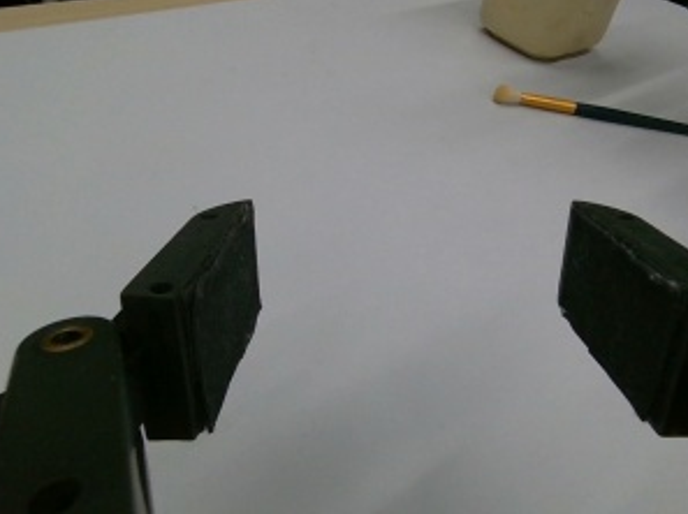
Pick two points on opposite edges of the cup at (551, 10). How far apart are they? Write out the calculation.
Physical size ≈ 9.8 cm
Edge pixels: (480, 10), (615, 10)
Size in the image = 615 - 480 = 135 px
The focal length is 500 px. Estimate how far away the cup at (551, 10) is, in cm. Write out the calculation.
Depth = focal length * physical size / size in the image = 500 * 9.8 / 135 = 36.3 cm
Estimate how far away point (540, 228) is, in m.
0.242
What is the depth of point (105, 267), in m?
0.195
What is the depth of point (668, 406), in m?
0.077
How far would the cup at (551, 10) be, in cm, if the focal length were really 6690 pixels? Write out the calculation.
Depth = focal length * physical size / size in the image = 6690 * 9.8 / 135 = 485.6 cm
